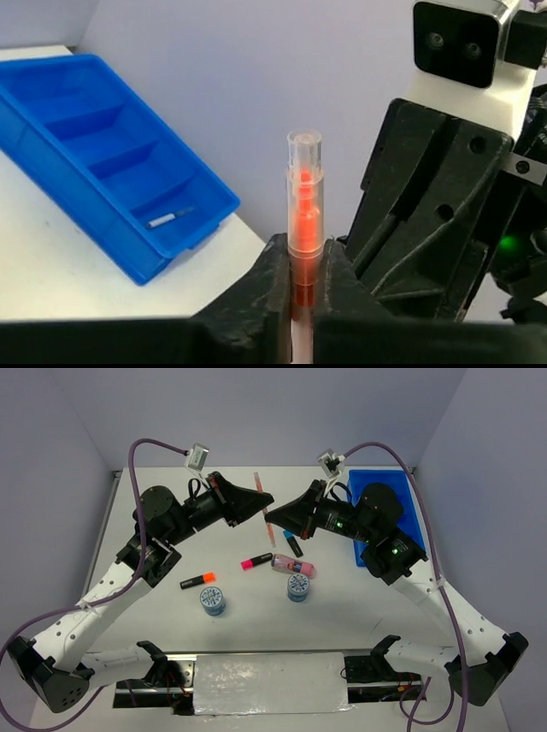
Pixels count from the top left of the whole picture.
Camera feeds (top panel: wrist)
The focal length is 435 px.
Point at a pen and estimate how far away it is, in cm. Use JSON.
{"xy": [304, 196], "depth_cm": 11.0}
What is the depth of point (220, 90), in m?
0.79
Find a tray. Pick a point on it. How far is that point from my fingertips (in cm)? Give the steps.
Where the fingertips would meet: at (308, 248), depth ≈ 14.9 cm
Tray: at (95, 163), depth ≈ 60.6 cm
Forward = object depth - fingertip depth = 60.6 - 14.9 = 45.7 cm
Right of the fingertips ≈ -31.9 cm
Down from the fingertips ≈ -6.8 cm
Total distance = sqrt(forward^2 + right^2 + down^2) = sqrt(45.7^2 + (-31.9)^2 + (-6.8)^2) = 56.1 cm
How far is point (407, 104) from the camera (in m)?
0.21
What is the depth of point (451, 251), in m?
0.20
